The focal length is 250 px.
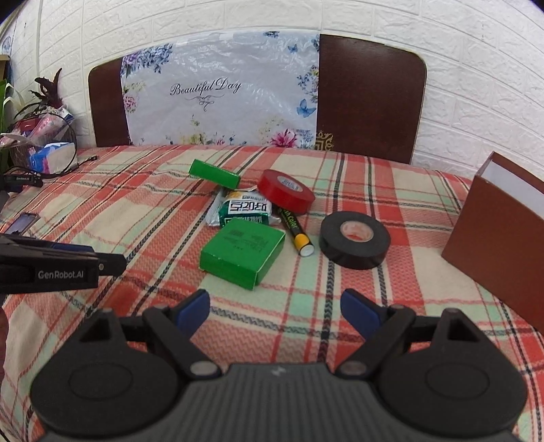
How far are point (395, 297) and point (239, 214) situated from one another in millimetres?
177

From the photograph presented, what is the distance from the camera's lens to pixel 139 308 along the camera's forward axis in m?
0.185

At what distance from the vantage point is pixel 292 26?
366mm

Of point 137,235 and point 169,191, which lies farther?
point 169,191

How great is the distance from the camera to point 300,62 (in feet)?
1.291

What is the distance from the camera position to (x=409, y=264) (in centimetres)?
23.9

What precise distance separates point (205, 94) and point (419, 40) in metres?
0.455

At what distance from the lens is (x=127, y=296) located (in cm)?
19.4

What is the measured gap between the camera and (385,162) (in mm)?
430

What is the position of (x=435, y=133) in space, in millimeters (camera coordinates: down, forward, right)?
(-214, 429, 330)

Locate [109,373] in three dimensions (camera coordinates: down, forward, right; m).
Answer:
(0.034, 0.045, -0.042)

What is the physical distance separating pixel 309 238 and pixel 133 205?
243mm

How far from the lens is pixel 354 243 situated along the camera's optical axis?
239 mm

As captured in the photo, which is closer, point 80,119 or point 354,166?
point 354,166

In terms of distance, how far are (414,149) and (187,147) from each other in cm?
48.6

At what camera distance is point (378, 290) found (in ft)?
0.698

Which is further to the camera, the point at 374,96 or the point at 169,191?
the point at 374,96

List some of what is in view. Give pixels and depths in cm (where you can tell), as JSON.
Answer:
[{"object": "red tape roll", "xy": [285, 190], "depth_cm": 27.9}, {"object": "flat green box", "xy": [242, 252], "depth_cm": 22.1}, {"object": "green-white packet", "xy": [243, 210], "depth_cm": 26.8}, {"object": "black tape roll", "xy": [354, 239], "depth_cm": 24.4}, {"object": "brown box", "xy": [499, 234]}, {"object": "yellow-tipped marker", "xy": [295, 231], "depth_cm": 25.8}]
